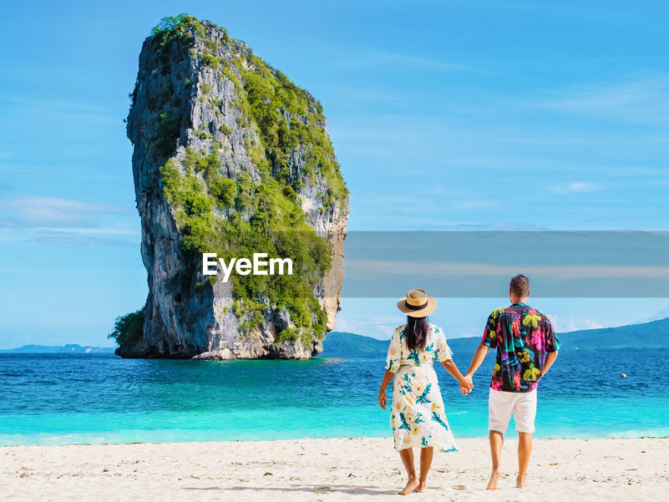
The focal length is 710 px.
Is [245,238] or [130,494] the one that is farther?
[245,238]

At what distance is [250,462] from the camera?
34.7 ft

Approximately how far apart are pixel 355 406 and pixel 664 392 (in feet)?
45.4

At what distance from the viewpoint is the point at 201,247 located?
56088 millimetres

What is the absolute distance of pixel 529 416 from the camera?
660cm

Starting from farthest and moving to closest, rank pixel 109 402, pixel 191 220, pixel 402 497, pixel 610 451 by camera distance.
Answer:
pixel 191 220
pixel 109 402
pixel 610 451
pixel 402 497

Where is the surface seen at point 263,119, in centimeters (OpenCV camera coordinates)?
(-664, -1232, 6668)

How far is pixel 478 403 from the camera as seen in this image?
69.5ft

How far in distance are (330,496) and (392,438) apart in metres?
8.04

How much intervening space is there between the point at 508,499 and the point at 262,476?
12.0 ft

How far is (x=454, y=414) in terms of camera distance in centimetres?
1826

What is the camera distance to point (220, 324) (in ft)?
181

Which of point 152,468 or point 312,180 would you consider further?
point 312,180

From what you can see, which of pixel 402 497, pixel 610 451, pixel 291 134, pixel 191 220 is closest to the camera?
pixel 402 497

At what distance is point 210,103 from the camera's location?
60.4 m

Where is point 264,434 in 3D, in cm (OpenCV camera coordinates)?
(-154, 401, 1546)

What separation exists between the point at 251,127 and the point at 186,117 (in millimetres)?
7237

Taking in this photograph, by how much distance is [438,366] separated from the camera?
217 feet

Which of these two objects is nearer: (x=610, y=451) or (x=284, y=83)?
(x=610, y=451)

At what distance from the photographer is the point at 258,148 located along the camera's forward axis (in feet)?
212

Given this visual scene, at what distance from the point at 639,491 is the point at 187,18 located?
2563 inches

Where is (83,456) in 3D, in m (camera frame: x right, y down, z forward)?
(-4.10, 3.36, 11.61)

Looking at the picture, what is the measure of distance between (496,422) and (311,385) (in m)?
23.9
